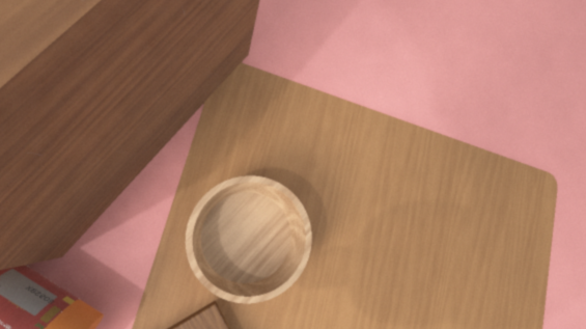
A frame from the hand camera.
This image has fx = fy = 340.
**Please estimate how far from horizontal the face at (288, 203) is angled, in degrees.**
80

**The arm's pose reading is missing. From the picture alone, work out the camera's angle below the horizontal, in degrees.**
73

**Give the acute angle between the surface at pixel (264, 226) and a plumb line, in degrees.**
90

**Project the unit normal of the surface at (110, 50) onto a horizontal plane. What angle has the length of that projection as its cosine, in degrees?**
0

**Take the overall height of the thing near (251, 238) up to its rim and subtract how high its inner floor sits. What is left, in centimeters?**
2.4

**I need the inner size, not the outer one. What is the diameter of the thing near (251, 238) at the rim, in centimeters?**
6.7

